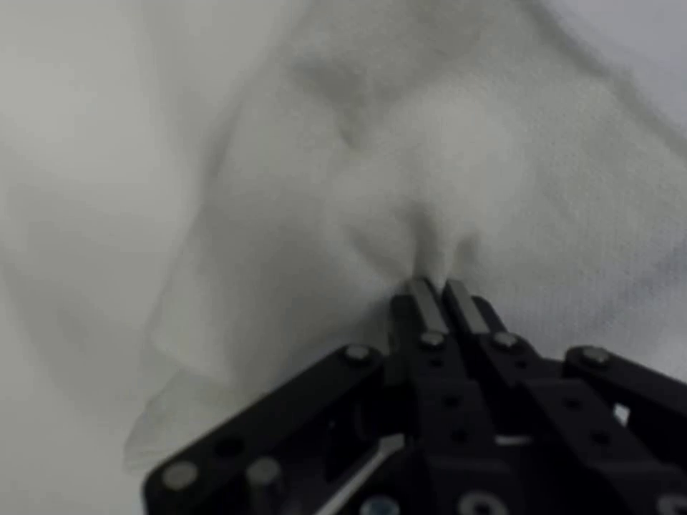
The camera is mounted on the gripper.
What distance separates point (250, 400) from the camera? About 183 millimetres from the camera.
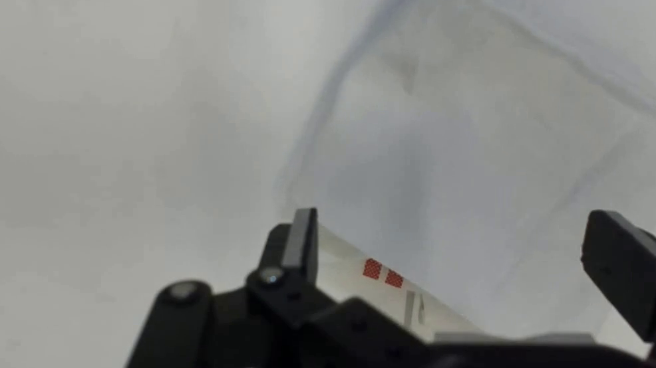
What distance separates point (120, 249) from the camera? About 335 millimetres from the camera.
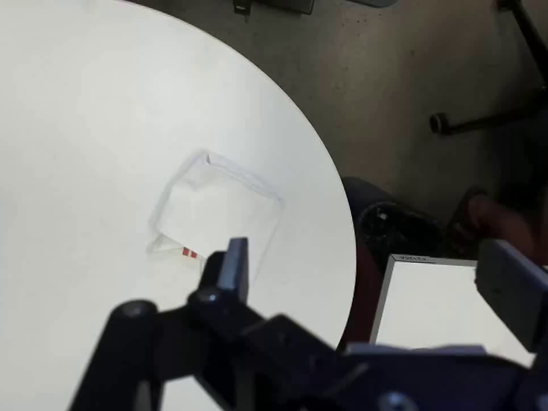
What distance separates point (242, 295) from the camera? About 131 millimetres from the camera.
